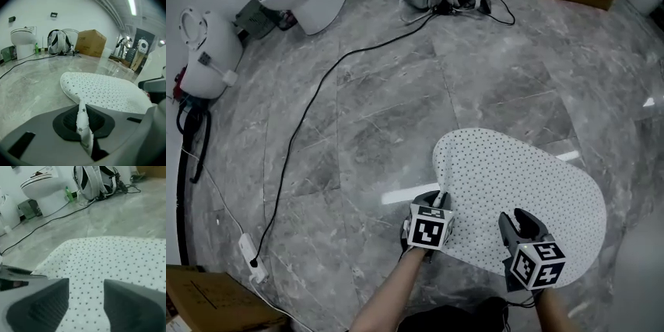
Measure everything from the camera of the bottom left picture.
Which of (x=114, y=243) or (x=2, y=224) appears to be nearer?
(x=114, y=243)

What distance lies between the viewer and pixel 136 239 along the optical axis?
10.84 inches

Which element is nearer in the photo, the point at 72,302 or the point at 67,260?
the point at 72,302

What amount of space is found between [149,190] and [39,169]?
173.2cm

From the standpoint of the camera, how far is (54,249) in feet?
1.390

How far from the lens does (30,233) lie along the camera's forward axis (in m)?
0.789

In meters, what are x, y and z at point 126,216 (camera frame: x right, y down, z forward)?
(0.189, -0.137, 0.413)

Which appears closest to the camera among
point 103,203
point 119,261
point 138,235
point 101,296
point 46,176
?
point 101,296

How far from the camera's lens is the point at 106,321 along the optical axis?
15.7 cm

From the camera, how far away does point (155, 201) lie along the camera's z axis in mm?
422

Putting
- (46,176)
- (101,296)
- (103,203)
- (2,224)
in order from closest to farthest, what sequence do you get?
(101,296)
(103,203)
(46,176)
(2,224)

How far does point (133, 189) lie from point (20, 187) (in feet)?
6.357

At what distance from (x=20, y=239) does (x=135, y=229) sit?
818mm

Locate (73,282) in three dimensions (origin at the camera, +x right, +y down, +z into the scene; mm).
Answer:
(-23, 80, 251)

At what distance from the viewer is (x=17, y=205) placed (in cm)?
155.8

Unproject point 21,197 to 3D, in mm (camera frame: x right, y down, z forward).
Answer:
(-1214, -949, 1710)

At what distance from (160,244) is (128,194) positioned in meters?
0.612

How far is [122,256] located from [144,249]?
0.056 metres

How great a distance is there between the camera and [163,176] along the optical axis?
28.95 inches

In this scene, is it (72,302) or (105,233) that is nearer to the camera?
(72,302)

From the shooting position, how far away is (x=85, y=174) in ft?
2.406

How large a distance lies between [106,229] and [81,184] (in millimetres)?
628

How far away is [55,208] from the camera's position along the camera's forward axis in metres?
1.157
